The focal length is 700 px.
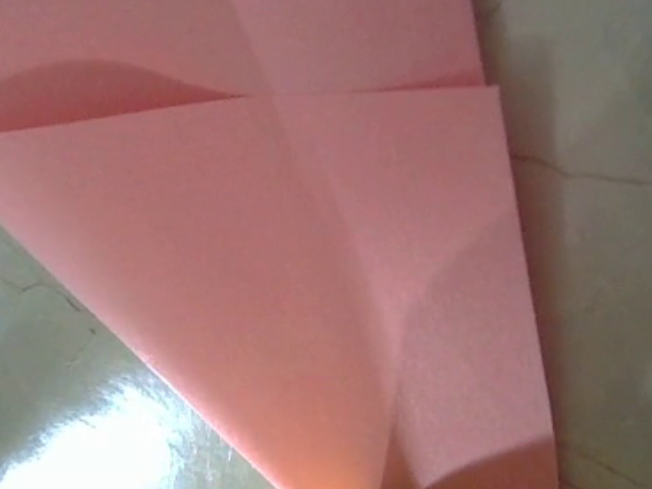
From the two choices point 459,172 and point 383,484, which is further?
point 383,484

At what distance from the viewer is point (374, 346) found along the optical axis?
77 millimetres

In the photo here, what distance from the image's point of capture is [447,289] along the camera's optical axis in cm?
6.8

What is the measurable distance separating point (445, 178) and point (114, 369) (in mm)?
86

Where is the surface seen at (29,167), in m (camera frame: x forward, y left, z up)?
(0.100, 0.041, 0.011)

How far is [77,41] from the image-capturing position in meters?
0.09

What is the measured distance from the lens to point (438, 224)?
66mm

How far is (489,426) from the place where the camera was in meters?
0.07

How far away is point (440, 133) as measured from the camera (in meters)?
0.06

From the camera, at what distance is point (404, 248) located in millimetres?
69

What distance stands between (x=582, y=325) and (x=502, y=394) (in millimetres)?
12

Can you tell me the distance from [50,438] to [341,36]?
0.450ft

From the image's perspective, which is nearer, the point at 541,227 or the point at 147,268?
the point at 541,227

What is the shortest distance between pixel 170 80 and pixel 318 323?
32 mm

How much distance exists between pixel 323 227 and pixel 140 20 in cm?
3.1

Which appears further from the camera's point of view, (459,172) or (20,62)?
(20,62)

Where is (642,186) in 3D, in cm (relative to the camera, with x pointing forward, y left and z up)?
(5.3, -2.5, 0.5)

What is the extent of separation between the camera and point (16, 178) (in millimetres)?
103

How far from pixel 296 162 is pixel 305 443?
39mm

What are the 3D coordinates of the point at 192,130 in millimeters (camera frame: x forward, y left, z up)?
(81, 15, 13)

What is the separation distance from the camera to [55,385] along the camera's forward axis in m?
0.15
